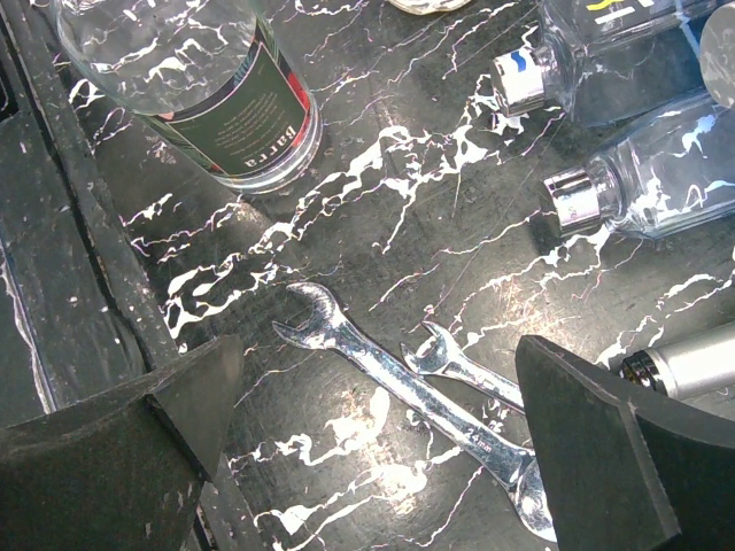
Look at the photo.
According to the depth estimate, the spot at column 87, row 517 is 7.4 centimeters from the camera.
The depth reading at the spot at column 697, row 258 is 28.3 centimeters.
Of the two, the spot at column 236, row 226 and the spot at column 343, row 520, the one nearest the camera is the spot at column 343, row 520.
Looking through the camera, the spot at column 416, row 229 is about 32.8 centimeters away.
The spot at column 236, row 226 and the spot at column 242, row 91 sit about 12.1 centimeters from each other.
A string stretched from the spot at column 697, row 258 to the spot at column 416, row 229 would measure 16.9 centimeters.
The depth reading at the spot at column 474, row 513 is 28.1 centimeters.
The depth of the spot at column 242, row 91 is 26.0 centimeters.
